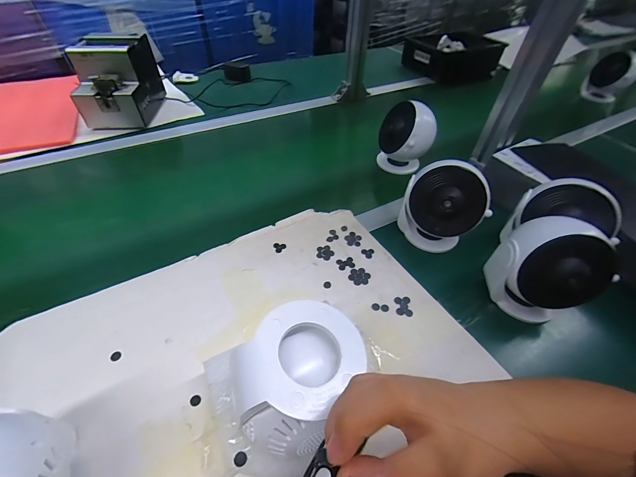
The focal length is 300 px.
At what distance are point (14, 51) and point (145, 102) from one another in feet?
1.56

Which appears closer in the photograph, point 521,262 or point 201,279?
point 521,262

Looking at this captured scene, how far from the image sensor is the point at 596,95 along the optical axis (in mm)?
958

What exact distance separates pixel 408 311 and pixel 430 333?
0.04 metres

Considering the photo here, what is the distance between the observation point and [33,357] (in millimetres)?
323

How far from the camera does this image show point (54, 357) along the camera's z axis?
325 millimetres

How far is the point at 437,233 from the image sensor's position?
43.3 cm

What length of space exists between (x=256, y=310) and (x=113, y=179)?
1012 mm

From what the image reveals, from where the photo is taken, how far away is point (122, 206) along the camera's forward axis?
1.14 m

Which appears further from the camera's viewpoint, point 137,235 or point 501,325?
point 137,235

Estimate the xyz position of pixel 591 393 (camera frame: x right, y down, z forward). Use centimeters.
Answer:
(22.6, 12.8, 24.8)

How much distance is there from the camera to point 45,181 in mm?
962

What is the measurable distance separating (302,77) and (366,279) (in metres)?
0.98

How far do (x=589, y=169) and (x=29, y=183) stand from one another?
1.45 metres

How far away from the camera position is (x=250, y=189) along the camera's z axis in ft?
4.47

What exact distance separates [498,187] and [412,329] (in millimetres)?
333

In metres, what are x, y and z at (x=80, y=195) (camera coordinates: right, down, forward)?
(-0.818, -0.148, 1.035)

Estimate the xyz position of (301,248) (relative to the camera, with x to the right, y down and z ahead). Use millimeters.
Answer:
(-25, 15, 448)

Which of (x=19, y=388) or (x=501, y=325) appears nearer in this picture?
(x=19, y=388)

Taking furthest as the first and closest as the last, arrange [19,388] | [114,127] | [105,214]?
[105,214] > [114,127] > [19,388]

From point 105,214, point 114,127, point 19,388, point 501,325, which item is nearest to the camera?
point 19,388

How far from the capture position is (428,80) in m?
1.02

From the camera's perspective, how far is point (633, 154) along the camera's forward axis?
0.72 m
